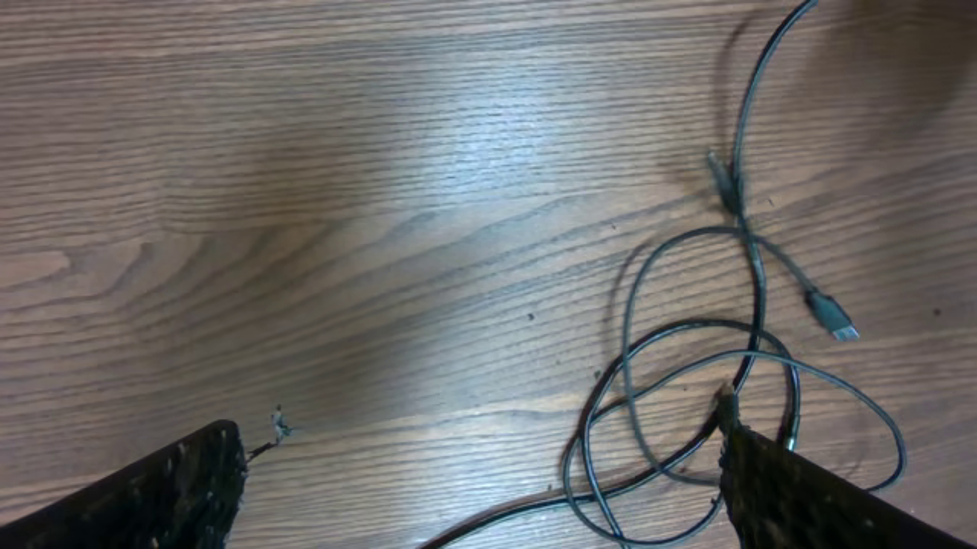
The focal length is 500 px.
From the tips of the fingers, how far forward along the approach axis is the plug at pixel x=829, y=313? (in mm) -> Roughly 201 millimetres.
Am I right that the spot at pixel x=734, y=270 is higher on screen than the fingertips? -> Yes.
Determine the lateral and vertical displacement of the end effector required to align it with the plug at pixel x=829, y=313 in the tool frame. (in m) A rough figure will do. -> Right by 0.22 metres; down by 0.09 metres.
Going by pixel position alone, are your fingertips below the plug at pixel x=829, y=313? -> Yes.
